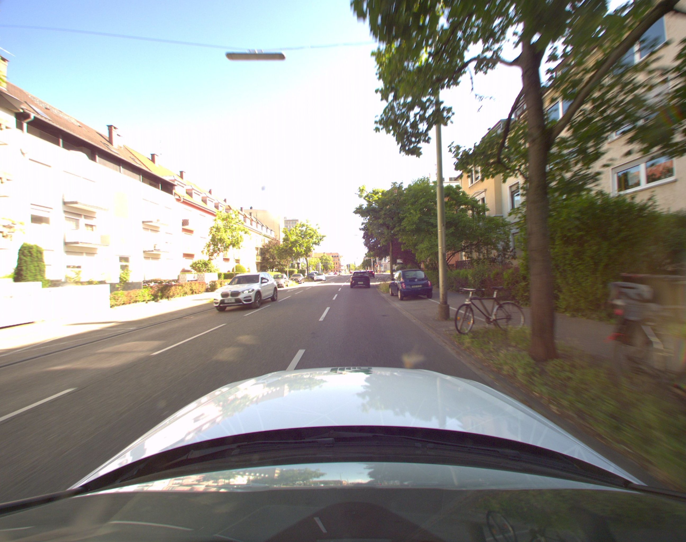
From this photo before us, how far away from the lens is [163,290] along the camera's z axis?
16497 mm

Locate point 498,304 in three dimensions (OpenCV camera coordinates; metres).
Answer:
(3.53, 0.81, 6.00)

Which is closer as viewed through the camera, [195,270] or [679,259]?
[679,259]

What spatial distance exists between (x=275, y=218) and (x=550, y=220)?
68.7 m

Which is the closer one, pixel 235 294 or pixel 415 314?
pixel 415 314

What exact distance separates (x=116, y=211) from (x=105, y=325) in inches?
714

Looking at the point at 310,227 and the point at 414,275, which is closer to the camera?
the point at 414,275

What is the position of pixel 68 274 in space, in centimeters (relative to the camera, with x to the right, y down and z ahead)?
(-1920, 33, 1764)

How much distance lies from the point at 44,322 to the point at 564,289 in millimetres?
17735

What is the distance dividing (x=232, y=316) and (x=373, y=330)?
5788mm

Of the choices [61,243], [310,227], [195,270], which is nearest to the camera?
[61,243]

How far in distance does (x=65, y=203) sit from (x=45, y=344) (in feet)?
56.0

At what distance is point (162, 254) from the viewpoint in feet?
87.5

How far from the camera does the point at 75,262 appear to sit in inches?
722

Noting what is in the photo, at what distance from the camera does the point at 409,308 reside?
10.2m

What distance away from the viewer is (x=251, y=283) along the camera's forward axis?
12.3m

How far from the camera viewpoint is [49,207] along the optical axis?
16.8 m

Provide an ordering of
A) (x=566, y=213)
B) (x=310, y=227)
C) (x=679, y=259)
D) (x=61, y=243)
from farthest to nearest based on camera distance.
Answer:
(x=310, y=227)
(x=61, y=243)
(x=679, y=259)
(x=566, y=213)

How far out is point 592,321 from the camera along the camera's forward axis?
6.39 meters

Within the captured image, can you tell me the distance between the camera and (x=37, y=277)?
12.2 meters

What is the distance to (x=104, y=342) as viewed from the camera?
21.7 feet

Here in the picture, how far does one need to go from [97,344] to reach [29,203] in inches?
674

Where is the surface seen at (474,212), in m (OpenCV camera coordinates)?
(8.93, -3.97, 18.10)
